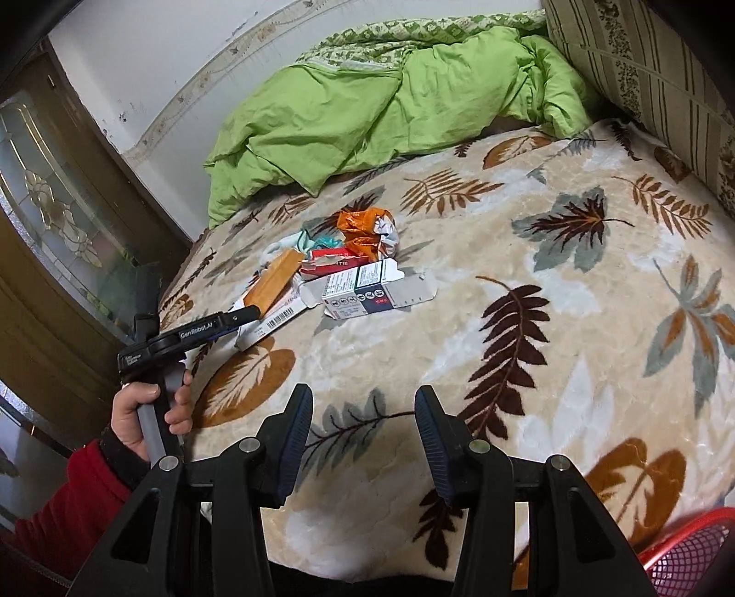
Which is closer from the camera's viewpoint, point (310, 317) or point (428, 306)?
point (428, 306)

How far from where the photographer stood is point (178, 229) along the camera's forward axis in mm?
1048

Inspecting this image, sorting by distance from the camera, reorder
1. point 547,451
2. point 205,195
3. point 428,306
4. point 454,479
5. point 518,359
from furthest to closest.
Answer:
point 205,195
point 428,306
point 518,359
point 547,451
point 454,479

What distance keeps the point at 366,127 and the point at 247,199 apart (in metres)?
0.374

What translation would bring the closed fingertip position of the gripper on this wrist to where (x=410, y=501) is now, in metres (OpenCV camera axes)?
(0.031, 0.088, 0.030)

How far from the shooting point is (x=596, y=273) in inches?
7.41

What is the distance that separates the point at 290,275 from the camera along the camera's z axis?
13.52 inches

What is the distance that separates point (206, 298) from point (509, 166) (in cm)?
59.3

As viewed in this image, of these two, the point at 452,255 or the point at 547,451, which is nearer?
the point at 547,451

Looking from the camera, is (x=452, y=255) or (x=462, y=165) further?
(x=462, y=165)

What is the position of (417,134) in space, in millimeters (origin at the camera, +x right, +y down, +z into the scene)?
(114, -378, 489)

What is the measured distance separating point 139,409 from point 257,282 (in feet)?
0.715

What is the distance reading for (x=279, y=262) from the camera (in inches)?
13.24

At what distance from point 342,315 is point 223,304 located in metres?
0.264

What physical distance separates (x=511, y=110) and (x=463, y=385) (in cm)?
60.2

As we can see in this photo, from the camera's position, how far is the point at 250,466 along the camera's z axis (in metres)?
0.070

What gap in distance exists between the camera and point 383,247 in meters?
0.311

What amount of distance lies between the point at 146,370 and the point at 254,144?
574mm

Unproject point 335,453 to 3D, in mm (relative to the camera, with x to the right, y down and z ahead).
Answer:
(-21, 107, 204)

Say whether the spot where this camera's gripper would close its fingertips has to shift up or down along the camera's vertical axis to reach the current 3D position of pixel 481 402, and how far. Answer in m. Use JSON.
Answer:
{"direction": "down", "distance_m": 0.023}

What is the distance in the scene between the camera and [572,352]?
0.164 m

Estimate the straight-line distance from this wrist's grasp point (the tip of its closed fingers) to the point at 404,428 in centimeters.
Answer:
8.4

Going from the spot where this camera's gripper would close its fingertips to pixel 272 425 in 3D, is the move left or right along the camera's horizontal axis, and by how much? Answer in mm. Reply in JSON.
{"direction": "left", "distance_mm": 33}

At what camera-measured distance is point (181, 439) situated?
233 mm

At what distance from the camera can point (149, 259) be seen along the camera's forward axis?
92.2 cm

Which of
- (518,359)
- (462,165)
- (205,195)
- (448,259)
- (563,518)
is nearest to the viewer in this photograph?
(563,518)

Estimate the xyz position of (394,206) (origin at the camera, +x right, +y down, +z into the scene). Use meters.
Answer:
(0.049, -0.170, 0.409)
